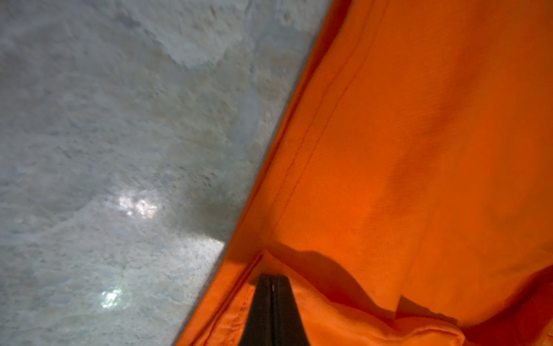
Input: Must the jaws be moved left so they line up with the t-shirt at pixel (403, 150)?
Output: No
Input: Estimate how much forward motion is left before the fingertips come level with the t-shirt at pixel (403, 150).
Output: Along the gripper's pointing direction, the t-shirt at pixel (403, 150) lies ahead of the fingertips by 2.8cm.
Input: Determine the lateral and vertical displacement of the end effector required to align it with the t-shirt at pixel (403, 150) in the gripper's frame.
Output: To line the gripper up with the t-shirt at pixel (403, 150) in its own frame, it should move 6.5cm to the right and 5.5cm up.
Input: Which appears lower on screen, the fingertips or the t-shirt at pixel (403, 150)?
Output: The fingertips are lower in the 2D image.
